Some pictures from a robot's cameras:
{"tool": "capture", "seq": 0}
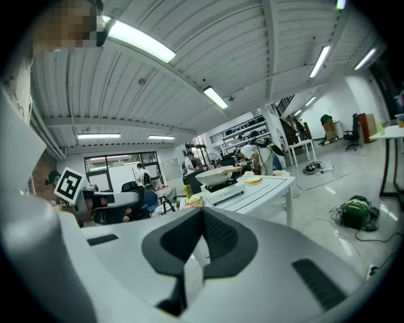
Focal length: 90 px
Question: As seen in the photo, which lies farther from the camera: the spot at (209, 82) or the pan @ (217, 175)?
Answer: spot at (209, 82)

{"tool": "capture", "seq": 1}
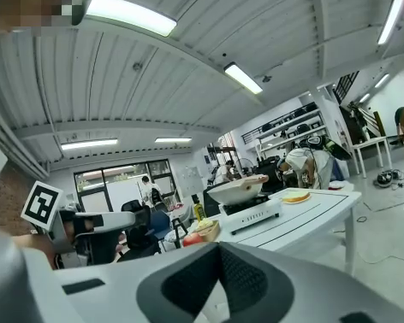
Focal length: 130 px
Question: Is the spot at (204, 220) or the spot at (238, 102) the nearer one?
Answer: spot at (204, 220)

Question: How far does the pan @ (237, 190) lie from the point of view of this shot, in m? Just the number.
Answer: 0.50

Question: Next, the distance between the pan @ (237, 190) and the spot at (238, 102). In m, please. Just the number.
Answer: 3.41

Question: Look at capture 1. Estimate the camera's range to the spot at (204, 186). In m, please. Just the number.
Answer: 5.14

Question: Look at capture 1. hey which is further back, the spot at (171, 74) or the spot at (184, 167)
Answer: spot at (184, 167)

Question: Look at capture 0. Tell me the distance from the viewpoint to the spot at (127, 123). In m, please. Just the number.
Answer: 2.28

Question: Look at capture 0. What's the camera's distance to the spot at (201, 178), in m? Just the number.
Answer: 0.65

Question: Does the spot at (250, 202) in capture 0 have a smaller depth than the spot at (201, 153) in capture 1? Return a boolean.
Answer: True

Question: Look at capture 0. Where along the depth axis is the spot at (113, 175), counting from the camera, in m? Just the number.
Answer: 3.14

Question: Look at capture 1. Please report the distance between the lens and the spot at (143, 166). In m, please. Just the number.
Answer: 4.78

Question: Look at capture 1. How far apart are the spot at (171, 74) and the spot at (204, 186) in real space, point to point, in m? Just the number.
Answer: 4.05

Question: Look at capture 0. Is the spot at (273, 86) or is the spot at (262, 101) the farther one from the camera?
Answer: spot at (262, 101)

